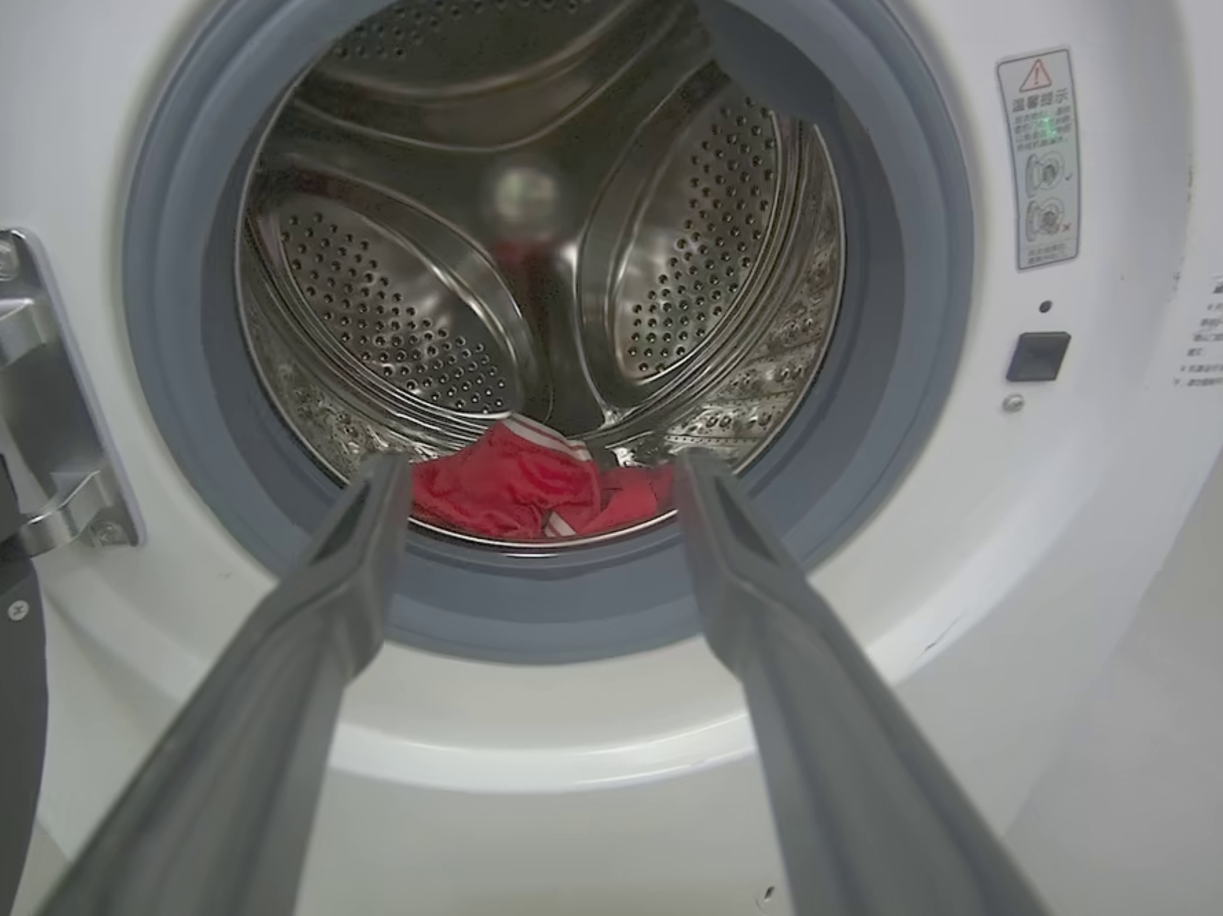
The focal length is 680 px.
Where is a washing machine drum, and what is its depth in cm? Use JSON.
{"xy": [555, 217], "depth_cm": 62.2}
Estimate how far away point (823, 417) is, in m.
0.344
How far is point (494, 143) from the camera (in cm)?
58.3
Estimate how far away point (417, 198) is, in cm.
60.1
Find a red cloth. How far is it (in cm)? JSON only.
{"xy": [519, 488], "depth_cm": 49.7}
